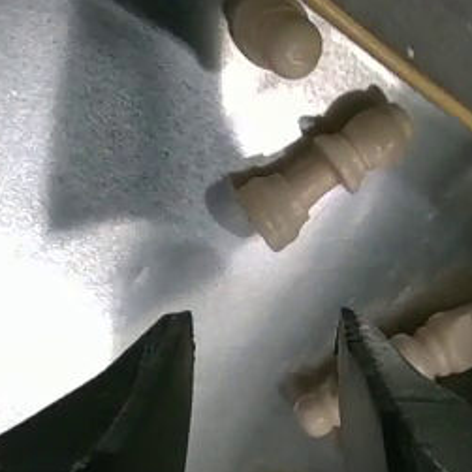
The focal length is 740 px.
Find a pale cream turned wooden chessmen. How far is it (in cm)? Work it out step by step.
Pixel: (337, 160)
Edge pixels: (252, 223), (409, 119)
Apparent size = sqrt((409 - 252)^2 + (223 - 119)^2) = 188 px
Physical size ≈ 4.2 cm
Depth = focal length * physical size / apparent size = 740 * 4.2 / 188 = 16.5 cm
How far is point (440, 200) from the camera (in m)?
0.19
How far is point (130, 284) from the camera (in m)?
0.18
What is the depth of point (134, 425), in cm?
8.8
